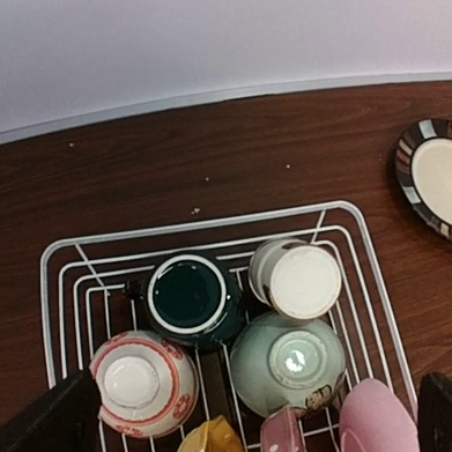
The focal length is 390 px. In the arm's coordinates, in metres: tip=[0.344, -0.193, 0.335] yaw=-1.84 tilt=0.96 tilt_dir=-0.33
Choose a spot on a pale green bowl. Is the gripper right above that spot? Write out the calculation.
Pale green bowl: at (288, 362)
Spot straight below the gripper: (228, 404)
Error right in the image ~ 0.049 m
Error up in the image ~ 0.037 m
Image right, in the arm's axes = (cos(yaw), sin(yaw)) = (cos(-1.84), sin(-1.84)) = (-0.266, -0.964)
Image up, in the arm's axes = (-sin(yaw), cos(yaw)) = (0.964, -0.266)
Move = error right * image right + error up * image up = 0.049 * (-0.266, -0.964) + 0.037 * (0.964, -0.266) = (0.023, -0.057) m
New position = tip + move = (0.344, -0.193) + (0.023, -0.057) = (0.367, -0.250) m
Distance to move = sqrt(0.023**2 + (-0.057)**2) = 0.061 m
Lined up (within 0.02 m)? 0.061 >= 0.02, so no
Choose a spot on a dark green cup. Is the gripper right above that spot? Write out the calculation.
Dark green cup: at (190, 297)
Spot straight below the gripper: (228, 404)
Error right in the image ~ -0.039 m
Error up in the image ~ 0.088 m
Image right, in the arm's axes = (cos(yaw), sin(yaw)) = (cos(-1.84), sin(-1.84)) = (-0.266, -0.964)
Image up, in the arm's axes = (-sin(yaw), cos(yaw)) = (0.964, -0.266)
Move = error right * image right + error up * image up = -0.039 * (-0.266, -0.964) + 0.088 * (0.964, -0.266) = (0.095, 0.014) m
New position = tip + move = (0.344, -0.193) + (0.095, 0.014) = (0.439, -0.179) m
Distance to move = sqrt(0.095**2 + 0.014**2) = 0.096 m
Lined up (within 0.02 m)? 0.096 >= 0.02, so no
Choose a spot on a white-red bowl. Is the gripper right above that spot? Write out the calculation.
White-red bowl: at (140, 383)
Spot straight below the gripper: (228, 404)
Error right in the image ~ -0.079 m
Error up in the image ~ 0.012 m
Image right, in the arm's axes = (cos(yaw), sin(yaw)) = (cos(-1.84), sin(-1.84)) = (-0.266, -0.964)
Image up, in the arm's axes = (-sin(yaw), cos(yaw)) = (0.964, -0.266)
Move = error right * image right + error up * image up = -0.079 * (-0.266, -0.964) + 0.012 * (0.964, -0.266) = (0.033, 0.073) m
New position = tip + move = (0.344, -0.193) + (0.033, 0.073) = (0.377, -0.120) m
Distance to move = sqrt(0.033**2 + 0.073**2) = 0.080 m
Lined up (within 0.02 m)? 0.080 >= 0.02, so no
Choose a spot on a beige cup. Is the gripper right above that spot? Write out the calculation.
Beige cup: at (297, 279)
Spot straight below the gripper: (228, 404)
Error right in the image ~ 0.052 m
Error up in the image ~ 0.105 m
Image right, in the arm's axes = (cos(yaw), sin(yaw)) = (cos(-1.84), sin(-1.84)) = (-0.266, -0.964)
Image up, in the arm's axes = (-sin(yaw), cos(yaw)) = (0.964, -0.266)
Move = error right * image right + error up * image up = 0.052 * (-0.266, -0.964) + 0.105 * (0.964, -0.266) = (0.087, -0.078) m
New position = tip + move = (0.344, -0.193) + (0.087, -0.078) = (0.431, -0.271) m
Distance to move = sqrt(0.087**2 + (-0.078)**2) = 0.117 m
Lined up (within 0.02 m)? 0.117 >= 0.02, so no
